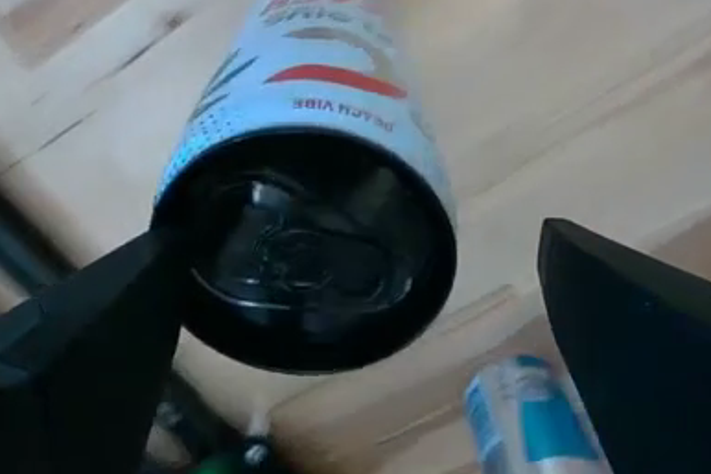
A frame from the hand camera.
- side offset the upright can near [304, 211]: 0.01 m left
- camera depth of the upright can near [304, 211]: 0.10 m
